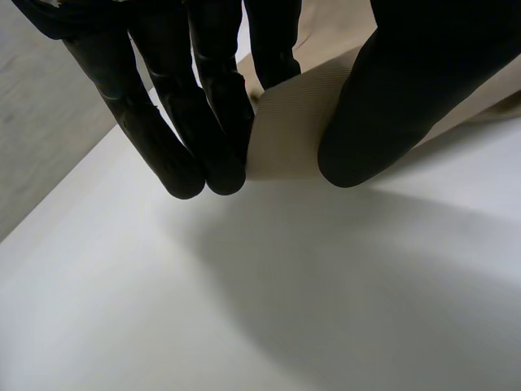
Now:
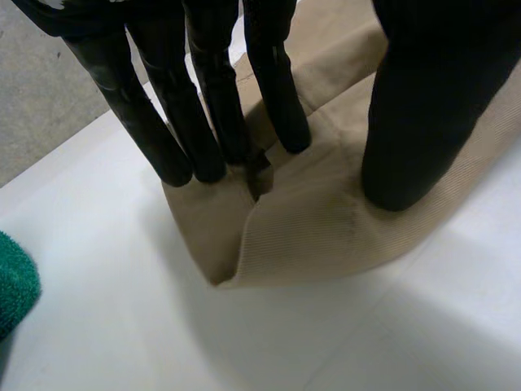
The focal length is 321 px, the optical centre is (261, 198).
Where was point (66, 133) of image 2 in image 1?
[28, 205]
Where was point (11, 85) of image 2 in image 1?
out of view
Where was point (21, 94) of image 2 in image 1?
out of view
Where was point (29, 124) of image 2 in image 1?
out of view
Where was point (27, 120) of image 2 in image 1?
out of view
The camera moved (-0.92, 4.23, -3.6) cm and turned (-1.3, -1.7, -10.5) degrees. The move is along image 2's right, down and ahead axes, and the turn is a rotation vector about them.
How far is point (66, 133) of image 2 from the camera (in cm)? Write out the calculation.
Same point in image 1: (28, 205)
Lens distortion: small
Without the rotation = (28, 205) rotated by (1.3, 1.7, 10.5) degrees = (45, 157)
Parallax in y = 157 - 133 = 24 px
Pixels from centre = 157 - 198 = -41 px
Depth = (focal length · move down - pixels from centre · move ahead) / parallax = (321 · 4.23 - (-41) · (-3.6)) / 24 = (1357.83 - 147.6) / 24 = 1210.23 / 24 = 50.4 cm
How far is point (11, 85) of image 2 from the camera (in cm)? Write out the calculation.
Same point in image 1: out of view, so can't triangulate
Depth ≈ 45.2 cm
